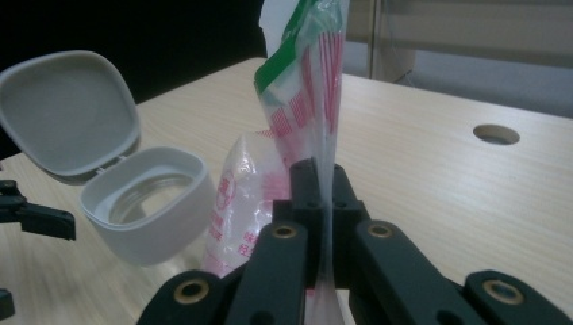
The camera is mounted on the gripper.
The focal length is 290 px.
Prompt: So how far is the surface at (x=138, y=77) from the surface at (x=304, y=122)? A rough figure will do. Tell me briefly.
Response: It comes to 27 inches.

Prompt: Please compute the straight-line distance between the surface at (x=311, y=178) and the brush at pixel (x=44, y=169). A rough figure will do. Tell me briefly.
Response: I'd need a view that shows the brush, and this one doesn't.

